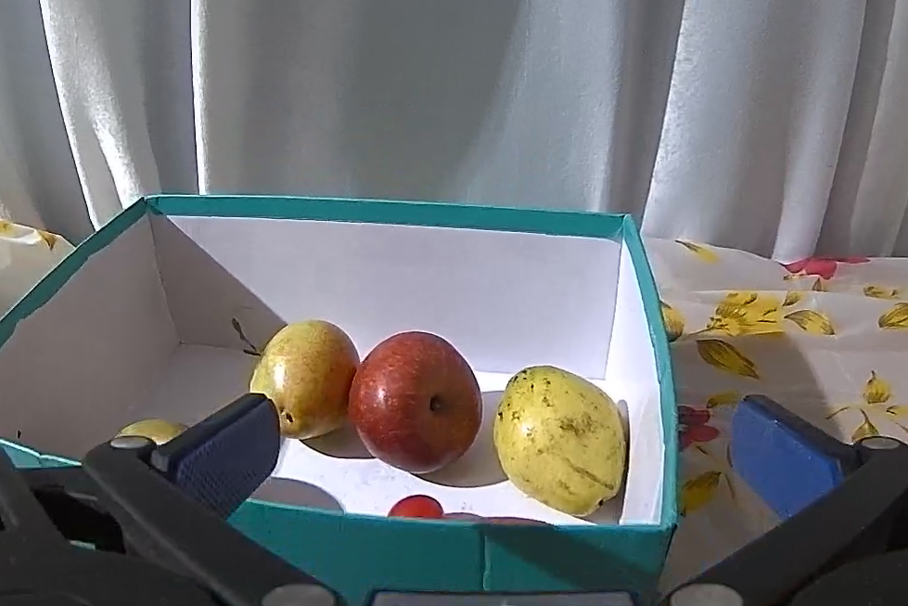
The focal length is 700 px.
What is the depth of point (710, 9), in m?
0.45
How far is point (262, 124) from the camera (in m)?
0.47
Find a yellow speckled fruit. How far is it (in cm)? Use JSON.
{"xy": [557, 432], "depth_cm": 29.6}
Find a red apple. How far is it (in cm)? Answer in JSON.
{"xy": [413, 395], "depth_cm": 31.7}
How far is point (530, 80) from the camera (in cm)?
48.9
